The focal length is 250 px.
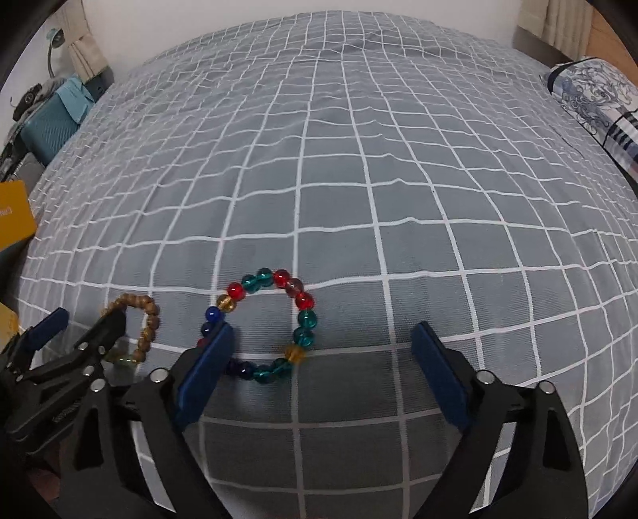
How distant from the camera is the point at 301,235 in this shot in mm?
149

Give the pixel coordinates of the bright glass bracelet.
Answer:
(263, 323)

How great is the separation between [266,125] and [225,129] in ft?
0.184

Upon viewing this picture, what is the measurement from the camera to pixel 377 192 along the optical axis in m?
0.164

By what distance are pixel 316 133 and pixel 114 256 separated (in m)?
0.216

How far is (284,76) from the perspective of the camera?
33.5cm

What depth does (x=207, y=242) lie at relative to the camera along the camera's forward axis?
0.150 m

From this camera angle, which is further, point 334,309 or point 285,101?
point 285,101

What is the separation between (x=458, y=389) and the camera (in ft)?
0.213

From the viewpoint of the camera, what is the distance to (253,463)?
0.086 m

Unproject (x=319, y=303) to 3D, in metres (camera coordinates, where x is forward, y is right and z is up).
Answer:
(0.127, -0.003, -0.023)

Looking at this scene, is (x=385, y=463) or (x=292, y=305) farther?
(x=292, y=305)

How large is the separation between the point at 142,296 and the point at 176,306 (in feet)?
0.095

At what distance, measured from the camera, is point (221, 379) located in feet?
0.356

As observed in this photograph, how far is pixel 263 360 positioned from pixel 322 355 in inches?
1.18

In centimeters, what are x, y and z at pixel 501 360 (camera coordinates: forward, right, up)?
(10.1, 9.6, -5.5)

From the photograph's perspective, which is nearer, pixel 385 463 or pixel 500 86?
pixel 385 463

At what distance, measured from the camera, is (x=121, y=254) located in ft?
0.490
